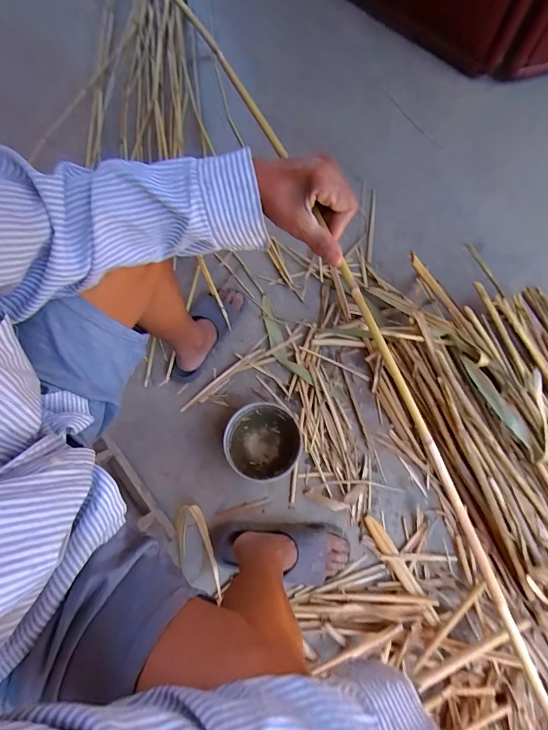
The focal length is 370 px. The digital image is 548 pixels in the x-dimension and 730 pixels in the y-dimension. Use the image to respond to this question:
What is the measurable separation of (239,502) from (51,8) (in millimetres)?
1537

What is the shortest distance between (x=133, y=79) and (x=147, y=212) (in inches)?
42.96

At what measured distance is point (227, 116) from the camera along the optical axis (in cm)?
118.0

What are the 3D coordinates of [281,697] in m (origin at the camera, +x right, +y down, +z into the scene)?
(0.006, 0.259, 0.285)

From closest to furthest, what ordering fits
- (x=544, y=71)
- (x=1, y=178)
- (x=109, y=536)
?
(x=1, y=178), (x=109, y=536), (x=544, y=71)

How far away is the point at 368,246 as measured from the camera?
992mm

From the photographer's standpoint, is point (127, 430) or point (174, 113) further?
point (174, 113)

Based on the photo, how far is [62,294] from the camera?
429 millimetres

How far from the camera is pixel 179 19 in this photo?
1149mm

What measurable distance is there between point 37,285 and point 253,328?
22.57 inches

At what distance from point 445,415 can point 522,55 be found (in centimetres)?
111.1

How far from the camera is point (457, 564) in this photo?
0.761 metres

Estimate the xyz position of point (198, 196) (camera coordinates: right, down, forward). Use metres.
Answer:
(-0.075, -0.167, 0.363)

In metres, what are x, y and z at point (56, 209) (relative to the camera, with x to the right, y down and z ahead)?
(-0.202, -0.145, 0.341)

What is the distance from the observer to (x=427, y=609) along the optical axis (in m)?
0.710

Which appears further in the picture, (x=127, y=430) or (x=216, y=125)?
(x=216, y=125)

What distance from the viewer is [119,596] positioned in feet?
1.294

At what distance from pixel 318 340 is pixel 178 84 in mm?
910

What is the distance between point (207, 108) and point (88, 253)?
1.154m

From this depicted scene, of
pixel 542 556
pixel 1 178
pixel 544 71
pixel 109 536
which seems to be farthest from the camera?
pixel 544 71

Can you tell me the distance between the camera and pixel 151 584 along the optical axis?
0.416 metres

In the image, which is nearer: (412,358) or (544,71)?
(412,358)

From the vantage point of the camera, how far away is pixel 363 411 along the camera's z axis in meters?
0.855
